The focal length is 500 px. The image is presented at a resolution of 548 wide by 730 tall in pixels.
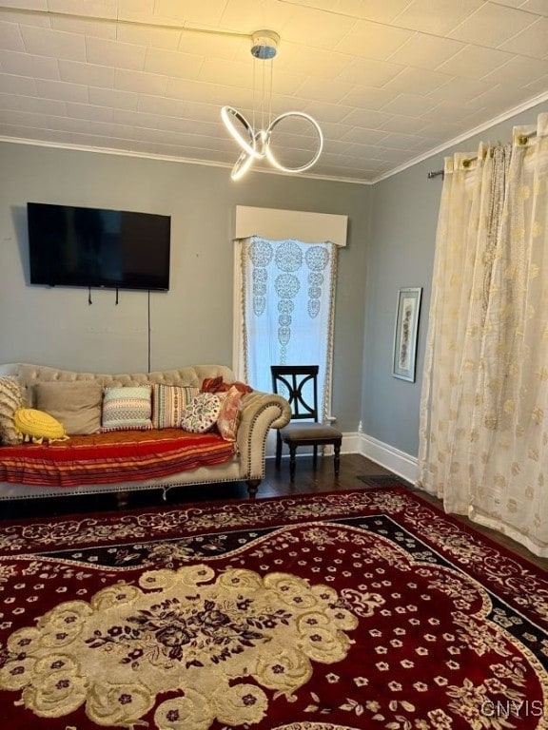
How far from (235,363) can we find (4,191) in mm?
2371

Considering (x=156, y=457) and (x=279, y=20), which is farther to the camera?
(x=156, y=457)

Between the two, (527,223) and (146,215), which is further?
(146,215)

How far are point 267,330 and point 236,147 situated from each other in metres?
1.61

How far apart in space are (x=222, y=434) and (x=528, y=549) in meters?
2.13

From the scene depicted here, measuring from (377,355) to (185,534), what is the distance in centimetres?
270

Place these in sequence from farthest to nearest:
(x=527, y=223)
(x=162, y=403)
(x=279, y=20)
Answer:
(x=162, y=403)
(x=527, y=223)
(x=279, y=20)

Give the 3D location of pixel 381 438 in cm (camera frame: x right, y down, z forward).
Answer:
(104, 71, 482)

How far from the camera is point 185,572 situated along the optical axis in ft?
8.55

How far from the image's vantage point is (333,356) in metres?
5.03

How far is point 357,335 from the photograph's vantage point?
5.12m

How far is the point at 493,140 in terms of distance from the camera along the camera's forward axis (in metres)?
3.42

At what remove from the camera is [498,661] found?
2006mm

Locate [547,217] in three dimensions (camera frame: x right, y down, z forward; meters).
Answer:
(1.60, -0.87, 2.92)

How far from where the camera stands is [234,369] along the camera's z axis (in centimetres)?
470

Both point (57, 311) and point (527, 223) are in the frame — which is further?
point (57, 311)

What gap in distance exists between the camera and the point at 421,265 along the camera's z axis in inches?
166

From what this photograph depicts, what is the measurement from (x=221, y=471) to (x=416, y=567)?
1.50 m

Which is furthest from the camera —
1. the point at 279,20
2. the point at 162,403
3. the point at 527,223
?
the point at 162,403

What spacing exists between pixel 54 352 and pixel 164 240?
1322 mm

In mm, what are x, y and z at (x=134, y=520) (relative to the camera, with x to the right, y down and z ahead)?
(-902, 1007, 3230)

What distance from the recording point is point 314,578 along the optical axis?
2.59m

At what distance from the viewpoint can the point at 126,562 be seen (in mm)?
2695
